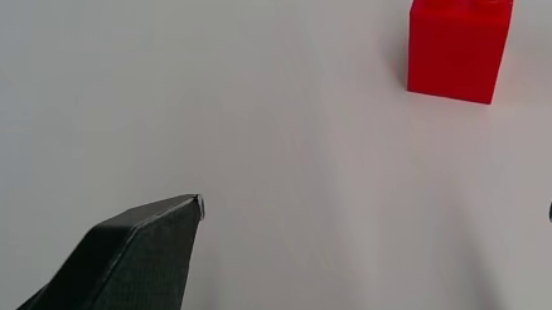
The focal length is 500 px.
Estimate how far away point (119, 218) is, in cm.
7.9
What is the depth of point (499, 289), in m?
0.135
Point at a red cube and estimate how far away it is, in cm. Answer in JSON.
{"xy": [461, 24], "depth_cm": 15.4}
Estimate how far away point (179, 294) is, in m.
0.089
